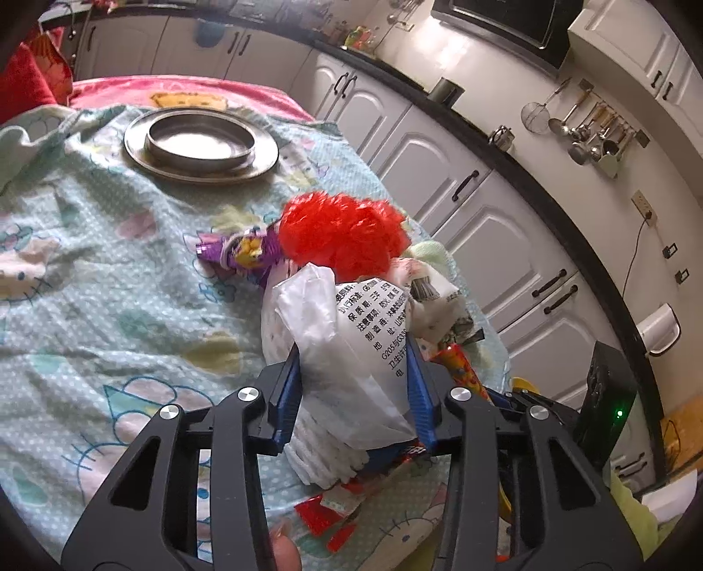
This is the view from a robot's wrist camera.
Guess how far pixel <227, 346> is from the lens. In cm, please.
15.3cm
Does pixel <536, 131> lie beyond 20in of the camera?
Yes
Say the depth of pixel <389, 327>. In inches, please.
4.7in
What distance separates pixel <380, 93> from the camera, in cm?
90.5cm
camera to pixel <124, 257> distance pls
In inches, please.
5.6in
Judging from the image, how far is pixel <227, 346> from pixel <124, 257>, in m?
0.103m
